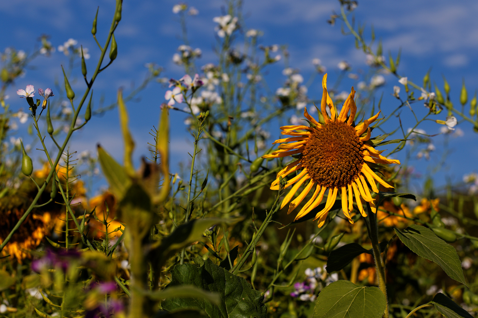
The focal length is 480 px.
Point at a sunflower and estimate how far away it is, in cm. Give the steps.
Location: (330, 160)
Opposite edges: (319, 225), (325, 74)
Size in the image = √((325 − 319)² + (225 − 74)²) = 151 px
True size ≈ 15.8 cm
Depth = focal length × true size ÷ size in the image = 480 × 15.8 ÷ 151 = 50.2 cm
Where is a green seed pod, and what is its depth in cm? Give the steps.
Location: (26, 162)
Opposite edges: (20, 139), (29, 176)
Size in the image = √((29 − 20)² + (176 − 139)²) = 38 px
True size ≈ 3.8 cm
Depth = focal length × true size ÷ size in the image = 480 × 3.8 ÷ 38 = 48.0 cm
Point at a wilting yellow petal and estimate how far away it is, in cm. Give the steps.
Location: (300, 197)
Opposite edges: (287, 213), (313, 181)
Size in the image = √((313 − 287)² + (213 − 181)²) = 41 px
True size ≈ 4.4 cm
Depth = focal length × true size ÷ size in the image = 480 × 4.4 ÷ 41 = 51.5 cm
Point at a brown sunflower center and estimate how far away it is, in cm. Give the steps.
Location: (333, 155)
Opposite edges: (328, 186), (339, 120)
Size in the image = √((339 − 328)² + (186 − 120)²) = 67 px
True size ≈ 6.9 cm
Depth = focal length × true size ÷ size in the image = 480 × 6.9 ÷ 67 = 49.4 cm
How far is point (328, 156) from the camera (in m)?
0.498
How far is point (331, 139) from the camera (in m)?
0.496
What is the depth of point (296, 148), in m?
0.517
